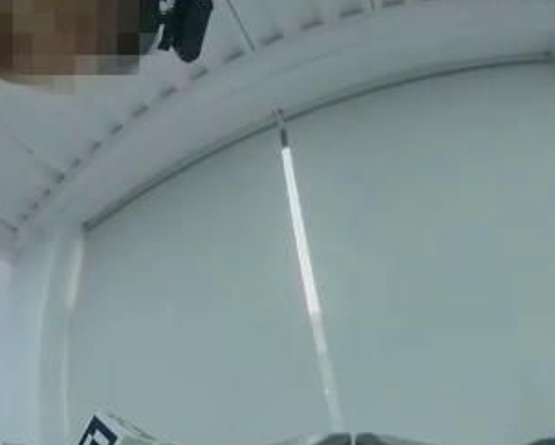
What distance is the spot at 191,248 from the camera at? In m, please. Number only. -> 1.431
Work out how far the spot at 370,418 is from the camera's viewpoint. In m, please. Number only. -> 0.685
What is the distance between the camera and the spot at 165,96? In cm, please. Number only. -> 183.7
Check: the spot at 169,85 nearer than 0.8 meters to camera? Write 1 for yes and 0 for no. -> 0
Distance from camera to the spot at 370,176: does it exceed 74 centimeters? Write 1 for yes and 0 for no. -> 1
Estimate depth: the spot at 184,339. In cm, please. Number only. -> 117.1
